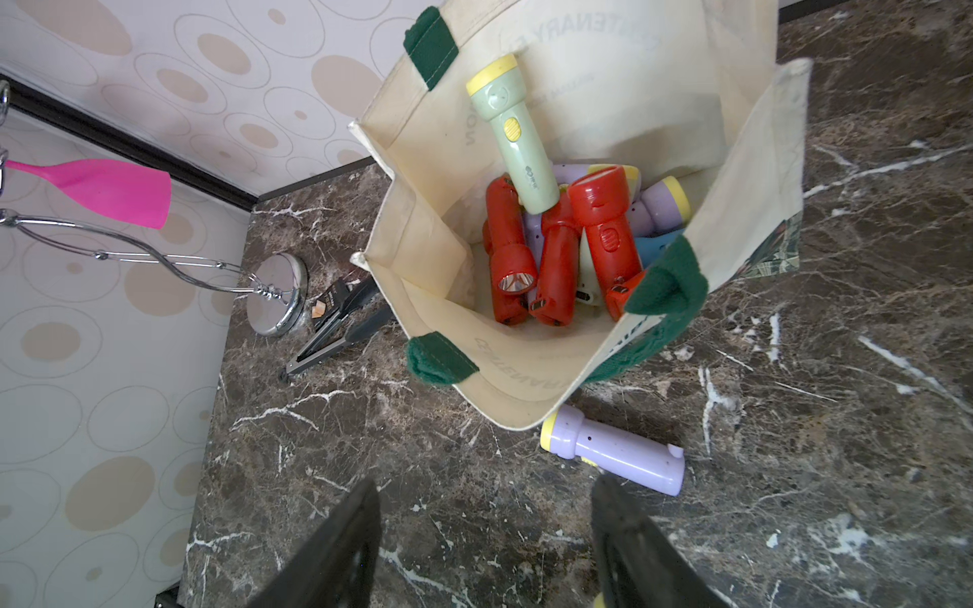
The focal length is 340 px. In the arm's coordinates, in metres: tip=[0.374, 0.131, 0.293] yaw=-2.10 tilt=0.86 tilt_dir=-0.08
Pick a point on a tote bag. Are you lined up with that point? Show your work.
Tote bag: at (420, 211)
Spot straight below the gripper: (611, 436)
Offset right in the image ≈ -0.103 m
Offset up in the image ≈ 0.158 m
Image right, in the arm's axes = (cos(yaw), sin(yaw)) = (cos(-2.10), sin(-2.10)) = (-0.505, -0.863)
Image up, in the arm's axes = (-sin(yaw), cos(yaw)) = (0.863, -0.505)
Move = offset right × image right + offset up × image up = -0.103 × (-0.505, -0.863) + 0.158 × (0.863, -0.505) = (0.188, 0.009) m
Goal = tip + move = (0.374, 0.131) + (0.188, 0.009) = (0.562, 0.140) m
Length of the move = √(0.188² + 0.009²) = 0.188 m
Lined up (within 0.02 m)? 0.188 ≥ 0.02, so no
